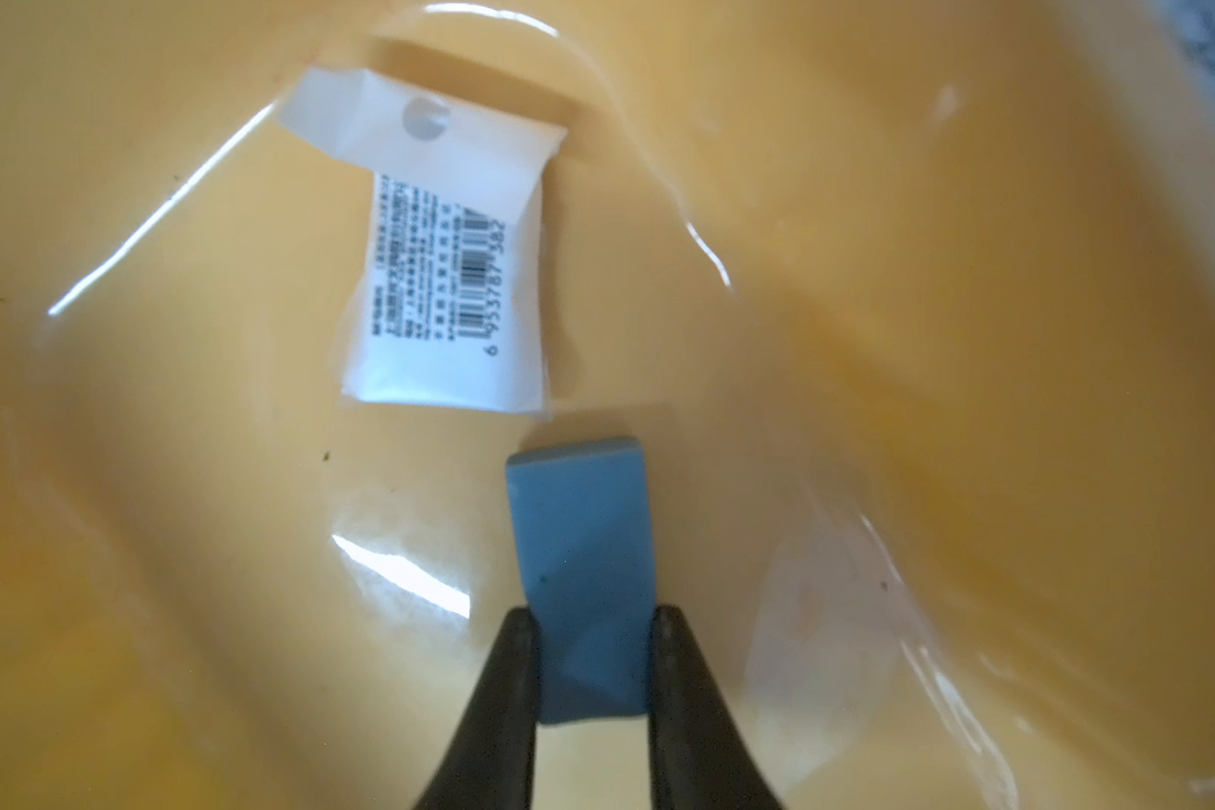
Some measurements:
Question: What does the blue eraser measure across in millimeters? Answer in JSON.
Answer: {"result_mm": 23}

Question: how long the blue eraser in real life
I need it in millimeters. Answer in JSON.
Answer: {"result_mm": 46}

Question: Find the depth of the blue eraser. I need it in millimeters. Answer in JSON.
Answer: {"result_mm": 91}

